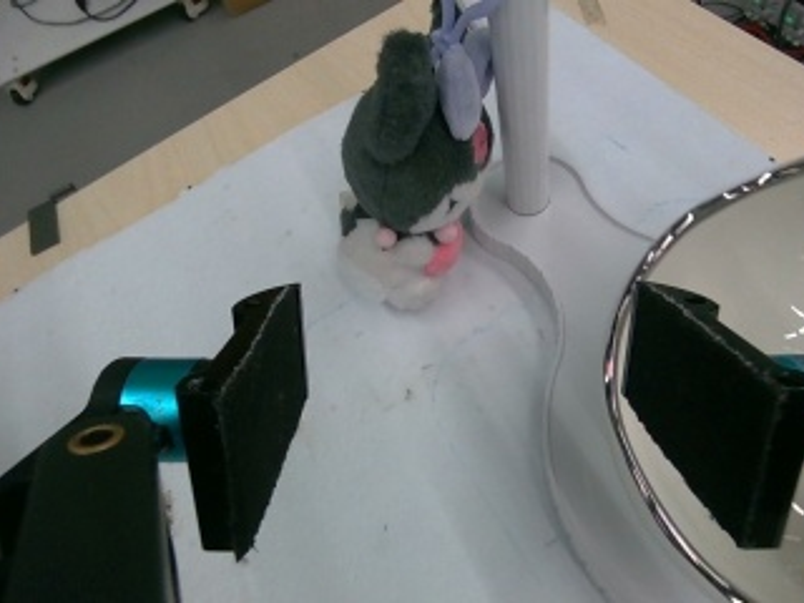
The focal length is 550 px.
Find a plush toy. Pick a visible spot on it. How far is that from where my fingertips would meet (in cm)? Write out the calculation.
Where the fingertips would meet: at (451, 343), depth ≈ 11.2 cm
Plush toy: at (418, 139), depth ≈ 18.1 cm
Forward = object depth - fingertip depth = 18.1 - 11.2 = 6.9 cm
Right of the fingertips ≈ -0.5 cm
Down from the fingertips ≈ -6.2 cm
Straight-line distance = √(forward² + right² + down²) = √(6.9² + (-0.5)² + (-6.2)²) = 9.3 cm
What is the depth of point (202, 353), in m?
0.279
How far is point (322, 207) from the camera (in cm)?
30.6
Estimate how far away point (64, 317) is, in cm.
31.2
